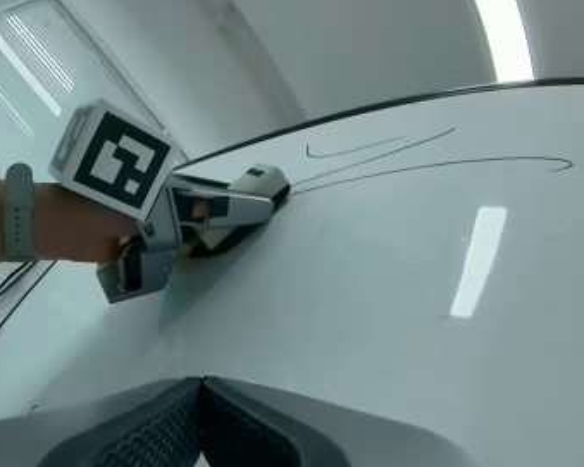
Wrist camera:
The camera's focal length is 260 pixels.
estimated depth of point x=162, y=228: 0.177 meters
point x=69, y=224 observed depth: 0.145 meters
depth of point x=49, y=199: 0.135 meters
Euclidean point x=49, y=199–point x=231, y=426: 0.192 meters
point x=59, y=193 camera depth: 0.139 meters
